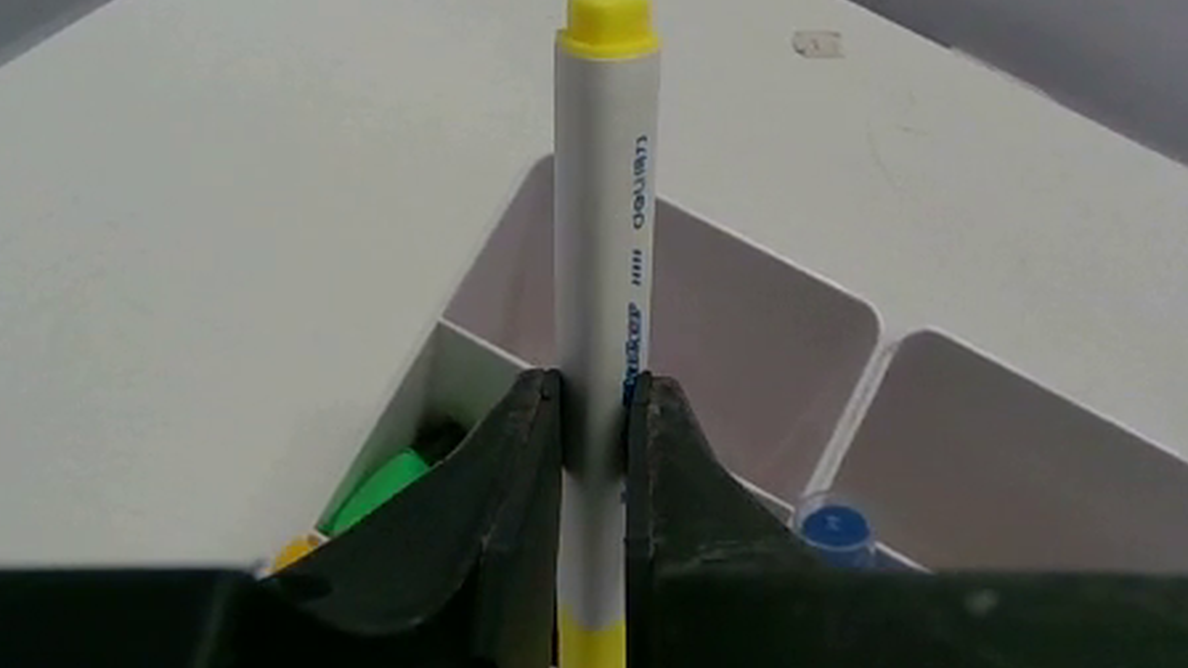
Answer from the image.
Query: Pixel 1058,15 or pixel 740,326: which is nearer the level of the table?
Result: Pixel 1058,15
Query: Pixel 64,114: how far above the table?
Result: Roughly 0.0 cm
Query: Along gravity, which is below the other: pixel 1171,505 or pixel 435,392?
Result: Pixel 435,392
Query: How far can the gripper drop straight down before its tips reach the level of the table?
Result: Roughly 18.9 cm
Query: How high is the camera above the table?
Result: Roughly 31.4 cm
